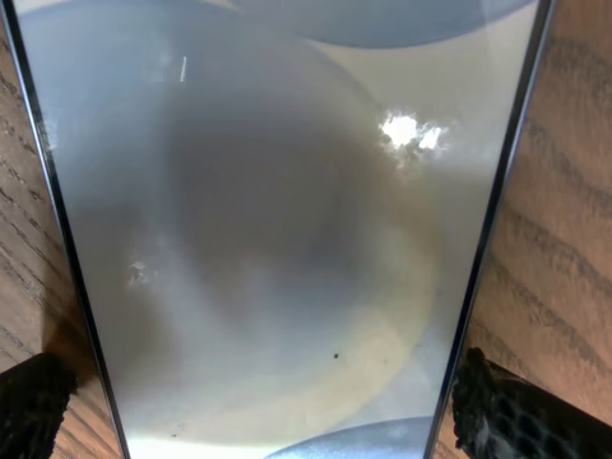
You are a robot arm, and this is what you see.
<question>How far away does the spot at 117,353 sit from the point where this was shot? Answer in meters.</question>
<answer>0.089 m</answer>
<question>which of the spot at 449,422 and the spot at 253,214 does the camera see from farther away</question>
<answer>the spot at 449,422</answer>
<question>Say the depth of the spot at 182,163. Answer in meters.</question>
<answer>0.073 m</answer>
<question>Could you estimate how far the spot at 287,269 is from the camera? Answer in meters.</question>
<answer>0.086 m</answer>
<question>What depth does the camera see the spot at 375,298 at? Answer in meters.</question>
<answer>0.091 m</answer>
